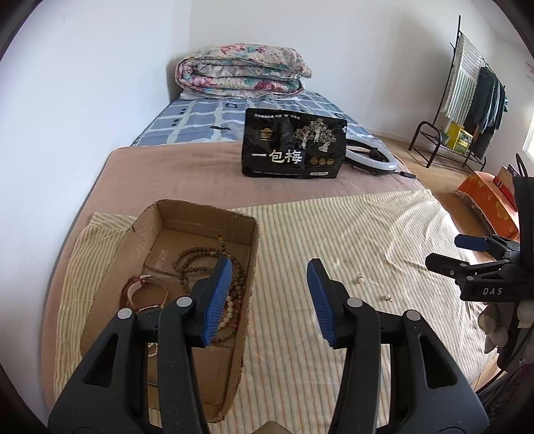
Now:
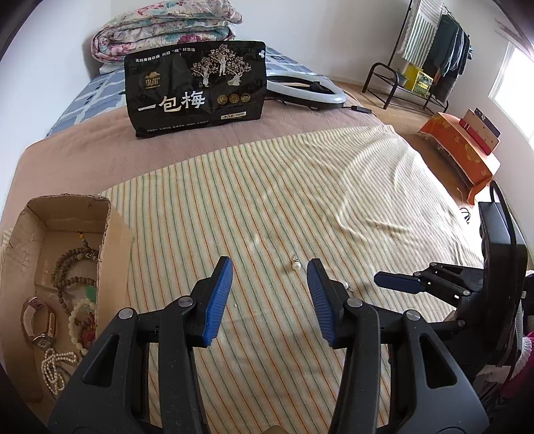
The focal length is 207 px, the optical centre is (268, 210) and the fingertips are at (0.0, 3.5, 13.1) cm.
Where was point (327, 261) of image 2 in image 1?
[377, 280]
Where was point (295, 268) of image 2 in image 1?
[360, 281]
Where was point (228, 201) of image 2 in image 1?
[320, 235]
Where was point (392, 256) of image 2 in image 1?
[418, 285]
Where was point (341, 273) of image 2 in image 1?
[386, 289]
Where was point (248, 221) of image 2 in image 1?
[333, 249]
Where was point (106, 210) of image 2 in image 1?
[253, 226]
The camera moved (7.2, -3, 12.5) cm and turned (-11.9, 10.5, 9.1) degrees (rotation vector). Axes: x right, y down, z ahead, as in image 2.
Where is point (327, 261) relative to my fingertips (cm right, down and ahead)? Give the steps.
Same point in image 1: (377, 280)
Lens distortion: too large to triangulate
Estimated depth ≈ 21.0 cm
Right of the camera ≈ 6.3 cm
Down from the camera ≈ 5.5 cm
From the fingertips = (right, down, depth) - fingertips = (6.3, 5.5, 21.0) - (0.0, 3.5, 13.1) = (6.3, 2.0, 7.9) cm
If I closed now, would that point be between the fingertips? no
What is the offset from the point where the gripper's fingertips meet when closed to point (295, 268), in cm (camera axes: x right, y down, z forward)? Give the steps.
Same point in image 1: (360, 281)
Lens distortion: too large to triangulate
Estimated depth ≈ 19.9 cm
Right of the camera ≈ 2.7 cm
Down from the camera ≈ 5.8 cm
From the fingertips = (right, down, depth) - fingertips = (2.7, 5.8, 19.9) - (0.0, 3.5, 13.1) = (2.7, 2.3, 6.8) cm
If I closed now, would that point be between the fingertips? no
